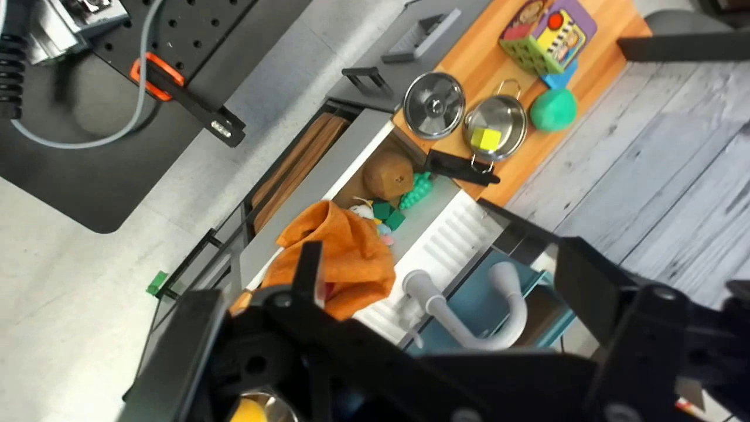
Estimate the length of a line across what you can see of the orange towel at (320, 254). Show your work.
Physical span: about 17.9 cm
Edges: (279, 237), (392, 285)
Span in pixels = sqrt((392 - 279)^2 + (285 - 237)^2) = 123 px
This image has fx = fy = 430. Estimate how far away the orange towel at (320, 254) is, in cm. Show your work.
Depth = focal length * physical span / span in pixels = 430 * 17.9 / 123 = 62.6 cm
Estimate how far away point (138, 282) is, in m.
1.152
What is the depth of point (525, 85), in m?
0.620
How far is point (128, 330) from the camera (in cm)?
118.0
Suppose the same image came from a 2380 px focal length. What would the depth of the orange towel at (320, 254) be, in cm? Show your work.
Depth = focal length * physical span / span in pixels = 2380 * 17.9 / 123 = 346.4 cm
